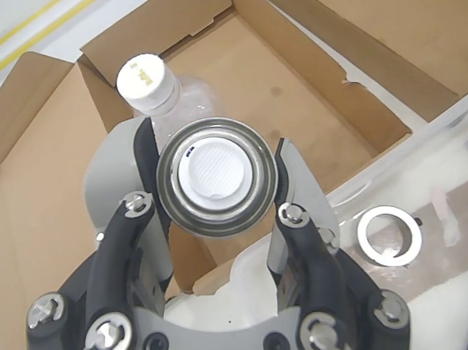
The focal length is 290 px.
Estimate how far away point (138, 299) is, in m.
0.076
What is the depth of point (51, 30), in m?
1.975
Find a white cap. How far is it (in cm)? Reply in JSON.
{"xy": [214, 169], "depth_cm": 11.0}
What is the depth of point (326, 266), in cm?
7.6
